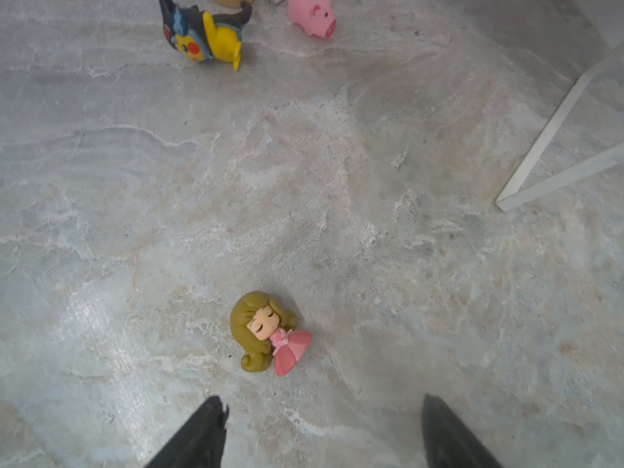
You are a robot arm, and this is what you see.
Q: How far forward along the gripper's pointing direction does the doll at (260, 320) sit relative to the gripper's fingertips in cm?
A: ~8.8 cm
Q: The pink pig at (309, 4) — how far ahead of the fingertips along the approach axis in cm?
A: ~26.0 cm
Q: Where do I need to move, side to side and up and down, to be pointing at the pink pig at (309, 4) in cm?
A: 0.8 cm to the left, then 14.7 cm up
Q: Tell me the sideways offset of the doll at (260, 320) relative to the end effector. (Unit: cm)
A: 3.9 cm to the left
